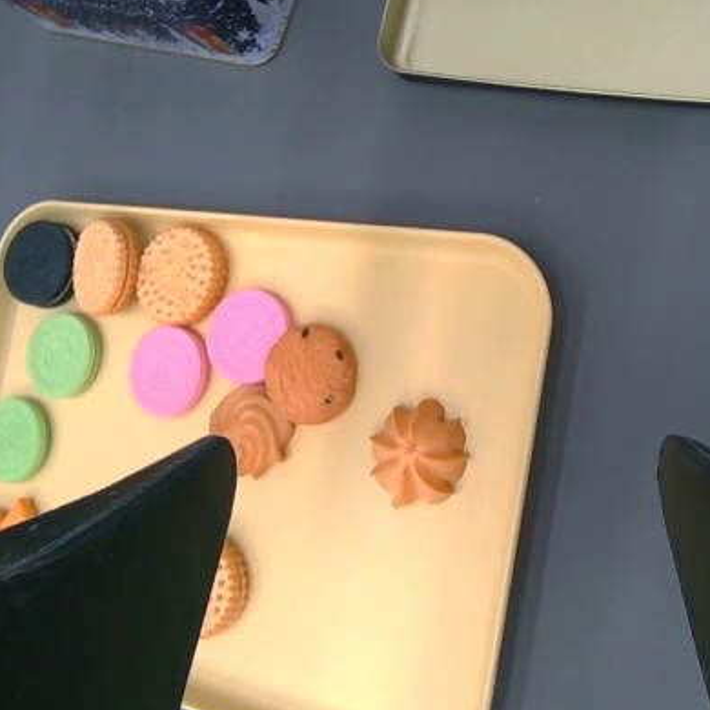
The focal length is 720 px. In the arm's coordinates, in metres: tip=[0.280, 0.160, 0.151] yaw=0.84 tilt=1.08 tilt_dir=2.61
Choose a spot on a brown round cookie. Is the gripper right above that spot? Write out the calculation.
Brown round cookie: at (310, 372)
Spot straight below the gripper: (571, 465)
Offset right in the image ≈ -0.108 m
Offset up in the image ≈ 0.040 m
Image right, in the arm's axes = (cos(yaw), sin(yaw)) = (cos(0.84), sin(0.84)) = (0.667, 0.745)
Image up, in the arm's axes = (-sin(yaw), cos(yaw)) = (-0.745, 0.667)
Move = offset right * image right + offset up * image up = -0.108 * (0.667, 0.745) + 0.040 * (-0.745, 0.667) = (-0.102, -0.054) m
New position = tip + move = (0.280, 0.160) + (-0.102, -0.054) = (0.178, 0.106) m
Distance to move = sqrt((-0.102)^2 + (-0.054)^2) = 0.115 m
Lined up (within 0.02 m)? 0.115 >= 0.02, so no
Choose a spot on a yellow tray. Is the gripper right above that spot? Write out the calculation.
Yellow tray: at (359, 658)
Spot straight below the gripper: (571, 465)
Offset right in the image ≈ -0.091 m
Offset up in the image ≈ -0.079 m
Image right, in the arm's axes = (cos(yaw), sin(yaw)) = (cos(0.84), sin(0.84)) = (0.667, 0.745)
Image up, in the arm's axes = (-sin(yaw), cos(yaw)) = (-0.745, 0.667)
Move = offset right * image right + offset up * image up = -0.091 * (0.667, 0.745) + (-0.079) * (-0.745, 0.667) = (-0.002, -0.120) m
New position = tip + move = (0.280, 0.160) + (-0.002, -0.120) = (0.278, 0.040) m
Distance to move = sqrt((-0.002)^2 + (-0.120)^2) = 0.120 m
Lined up (within 0.02 m)? 0.120 >= 0.02, so no
